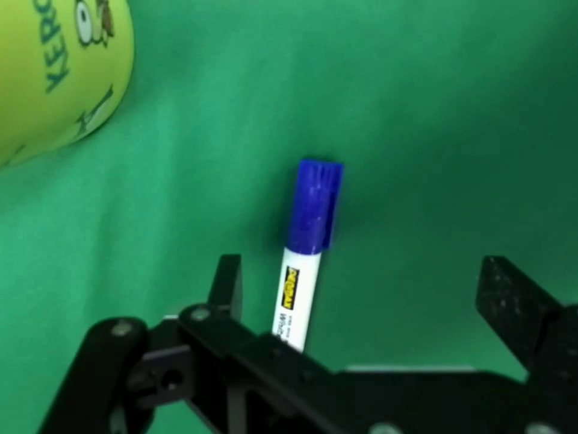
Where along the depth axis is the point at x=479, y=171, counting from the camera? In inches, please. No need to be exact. 7 inches
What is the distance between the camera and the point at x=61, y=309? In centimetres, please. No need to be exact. 20 centimetres
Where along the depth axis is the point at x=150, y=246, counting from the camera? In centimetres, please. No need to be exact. 19 centimetres
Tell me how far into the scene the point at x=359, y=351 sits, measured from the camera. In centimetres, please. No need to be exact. 21 centimetres
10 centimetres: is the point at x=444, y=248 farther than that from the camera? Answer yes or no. Yes
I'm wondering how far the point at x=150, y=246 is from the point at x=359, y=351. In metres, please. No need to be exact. 0.11 metres
